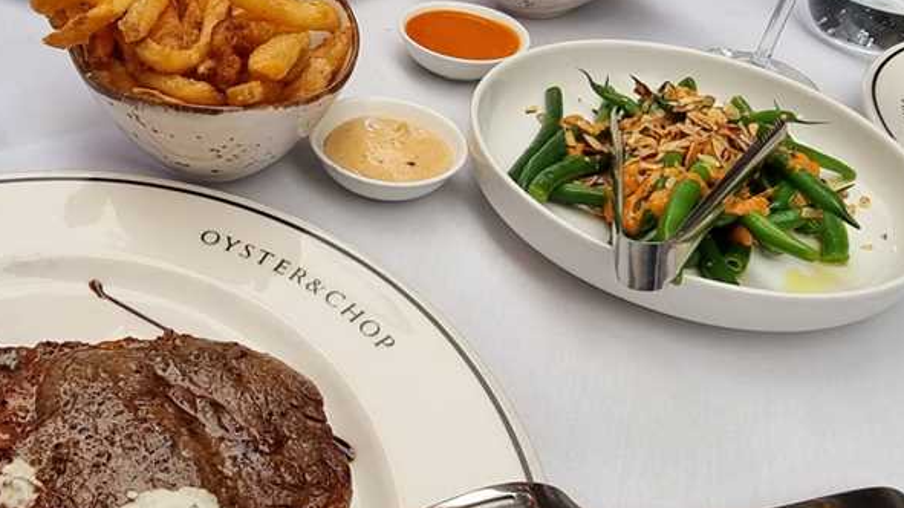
What distance separates the white dinner plate at (765, 280) from the camera? Give it in centimeters. -> 51.6
How far away does the bowl of french fries at (202, 42) sit from the point where this was shot? Give it in centimeters. -> 49.3
Note to self: check how much farther pixel (222, 45) is from the camera than pixel (211, 472). Give it in centimeters. -> 10.1
